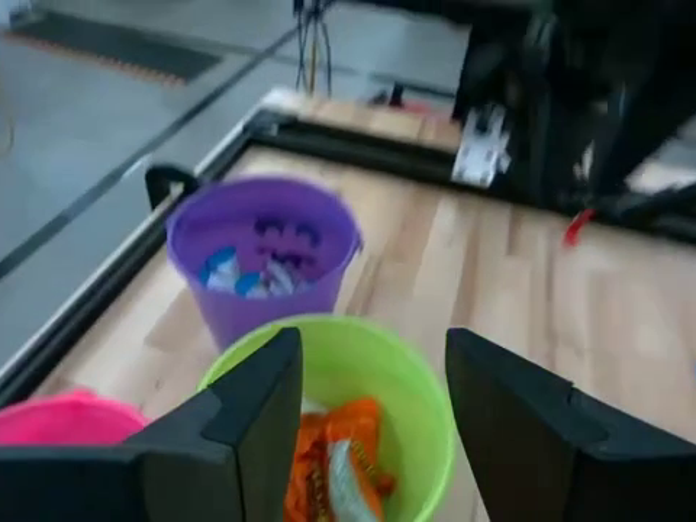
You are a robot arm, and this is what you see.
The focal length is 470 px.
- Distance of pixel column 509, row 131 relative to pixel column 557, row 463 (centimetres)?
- Roughly 66.6 centimetres.
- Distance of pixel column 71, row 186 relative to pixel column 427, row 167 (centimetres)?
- Roughly 184.8 centimetres.
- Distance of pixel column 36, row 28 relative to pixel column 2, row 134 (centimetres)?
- Roughly 141.8 centimetres.
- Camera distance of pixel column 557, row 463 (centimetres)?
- I'd estimate 6.3 centimetres.
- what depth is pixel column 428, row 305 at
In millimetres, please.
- Approximately 474 millimetres.
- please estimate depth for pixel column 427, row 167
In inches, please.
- About 24.5 inches.
